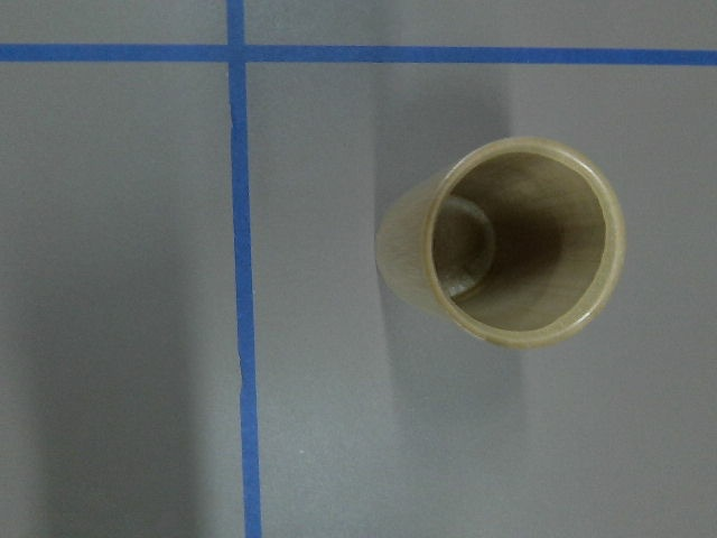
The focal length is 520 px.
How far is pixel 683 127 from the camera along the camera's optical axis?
343 millimetres

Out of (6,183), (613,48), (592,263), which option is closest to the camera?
(592,263)

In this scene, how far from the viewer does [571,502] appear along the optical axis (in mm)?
346

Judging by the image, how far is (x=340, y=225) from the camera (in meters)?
0.323

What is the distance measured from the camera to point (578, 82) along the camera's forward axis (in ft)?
1.096

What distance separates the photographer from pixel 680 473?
1.161 ft

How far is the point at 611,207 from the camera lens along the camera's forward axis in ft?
0.697

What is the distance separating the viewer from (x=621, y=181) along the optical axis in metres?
0.340

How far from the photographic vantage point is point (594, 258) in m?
0.219

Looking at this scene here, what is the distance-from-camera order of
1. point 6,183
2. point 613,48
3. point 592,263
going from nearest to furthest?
point 592,263 < point 6,183 < point 613,48

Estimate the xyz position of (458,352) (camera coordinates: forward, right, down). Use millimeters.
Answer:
(334, 64, 55)

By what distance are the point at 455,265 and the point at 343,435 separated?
5.08 inches

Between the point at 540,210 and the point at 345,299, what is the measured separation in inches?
5.05

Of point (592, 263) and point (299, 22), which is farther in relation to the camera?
point (299, 22)

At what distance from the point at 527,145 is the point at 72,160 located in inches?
10.09

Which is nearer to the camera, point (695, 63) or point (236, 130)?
point (236, 130)

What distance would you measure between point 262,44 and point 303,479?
0.885 ft

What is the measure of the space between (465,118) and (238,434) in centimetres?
24.4

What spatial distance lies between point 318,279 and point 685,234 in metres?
0.246

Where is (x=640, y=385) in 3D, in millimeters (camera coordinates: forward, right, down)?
(348, 188, 79)

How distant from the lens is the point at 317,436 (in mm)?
327

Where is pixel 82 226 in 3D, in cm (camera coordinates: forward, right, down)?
(30.7, -16.4, -2.4)

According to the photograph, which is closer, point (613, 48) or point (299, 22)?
point (299, 22)
